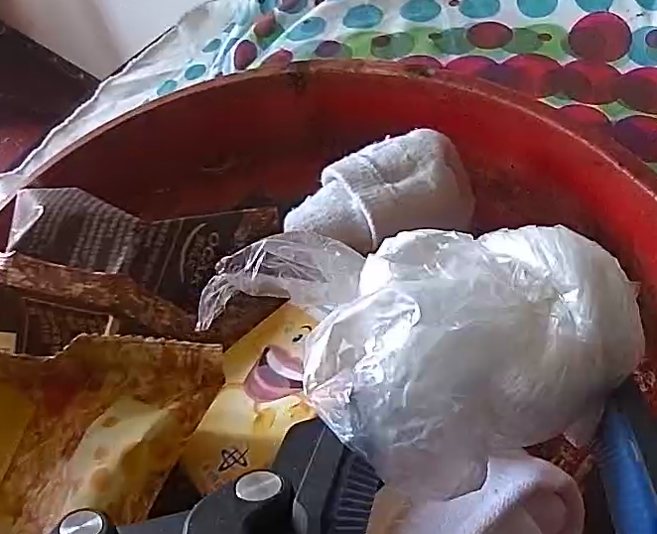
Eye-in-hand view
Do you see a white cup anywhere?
no
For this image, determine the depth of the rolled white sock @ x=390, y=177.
8.1 in
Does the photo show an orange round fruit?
no
